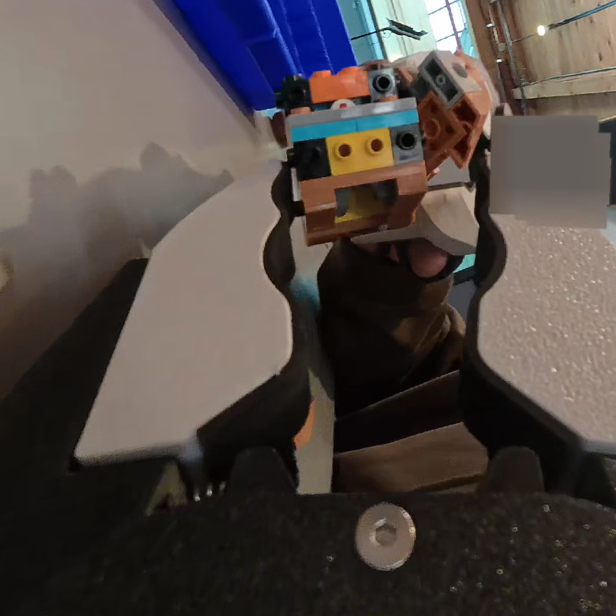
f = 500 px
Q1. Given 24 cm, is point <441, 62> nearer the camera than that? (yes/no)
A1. Yes

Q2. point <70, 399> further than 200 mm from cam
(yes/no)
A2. No

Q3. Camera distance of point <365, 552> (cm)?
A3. 5.6

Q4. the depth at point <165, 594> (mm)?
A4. 56

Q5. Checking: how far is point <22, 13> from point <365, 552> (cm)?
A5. 15.5

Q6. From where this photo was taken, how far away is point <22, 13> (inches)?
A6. 5.3

